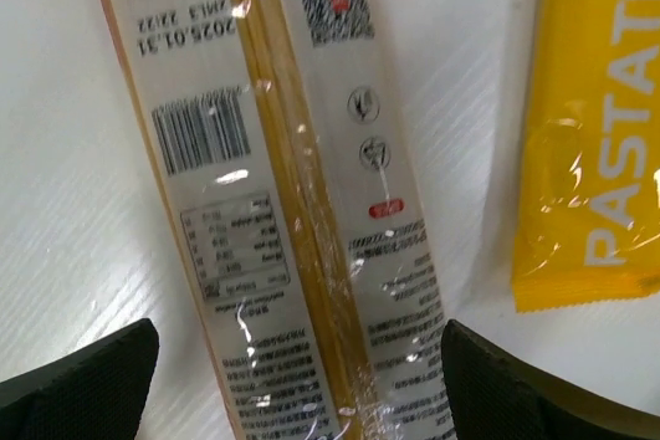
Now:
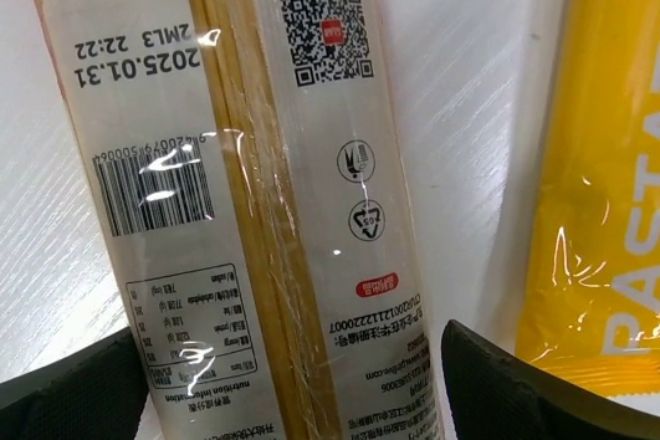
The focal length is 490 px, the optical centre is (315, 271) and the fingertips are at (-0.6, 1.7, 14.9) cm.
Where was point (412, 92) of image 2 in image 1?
[411, 65]
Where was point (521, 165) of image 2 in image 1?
[509, 113]
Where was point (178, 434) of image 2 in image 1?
[225, 341]
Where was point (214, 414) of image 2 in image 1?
[255, 321]
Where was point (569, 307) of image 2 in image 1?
[555, 226]
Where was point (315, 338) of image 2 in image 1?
[337, 255]
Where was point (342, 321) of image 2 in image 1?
[358, 239]
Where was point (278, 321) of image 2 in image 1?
[305, 240]
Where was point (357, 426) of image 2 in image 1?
[375, 331]
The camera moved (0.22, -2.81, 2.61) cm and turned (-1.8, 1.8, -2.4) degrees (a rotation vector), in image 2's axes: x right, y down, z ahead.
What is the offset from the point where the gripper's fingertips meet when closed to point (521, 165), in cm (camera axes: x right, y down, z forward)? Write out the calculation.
Same point in image 1: (509, 113)
Lens distortion: small
Corrected for the turn = (509, 113) rotated by (1.8, -1.8, 2.4) degrees = (500, 106)
Shift in y = 106 - 165 = -59 px
Pixels from centre = 106 - 271 = -165 px
Depth = (focal length × move down - pixels from centre × move ahead) / shift = (490 × (-2.81) - (-165) × 2.61) / (-59) = (-1376.9 - (-430.65)) / (-59) = -946.25 / (-59) = 16.0 cm
Right of the camera = (x - centre x) × depth / focal length = (521 - 315) × 16.0 / 490 = 6.7 cm
Down from the camera = (y - centre y) × depth / focal length = (165 - 271) × 16.0 / 490 = -3.5 cm
Offset = (right, down, depth) - fingertips = (6.7, -3.5, 16.0) - (-0.6, 1.7, 14.9) = (7.3, -5.2, 1.1) cm
Between the fingers? no
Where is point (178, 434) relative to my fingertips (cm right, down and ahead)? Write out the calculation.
Same point in image 1: (225, 341)
Lens distortion: small
Corrected for the turn = (225, 341) rotated by (1.8, -1.8, 2.4) degrees = (207, 322)
Shift in y = 322 - 434 = -112 px
Pixels from centre = 322 - 271 = 51 px
Depth = (focal length × move down - pixels from centre × move ahead) / shift = (490 × (-2.81) - 51 × 2.61) / (-112) = (-1376.9 - 133.11) / (-112) = -1510.01 / (-112) = 13.5 cm
Right of the camera = (x - centre x) × depth / focal length = (178 - 315) × 13.5 / 490 = -3.8 cm
Down from the camera = (y - centre y) × depth / focal length = (434 - 271) × 13.5 / 490 = 4.5 cm
Offset = (right, down, depth) - fingertips = (-3.8, 4.5, 13.5) - (-0.6, 1.7, 14.9) = (-3.2, 2.8, -1.4) cm
Between the fingers? maybe
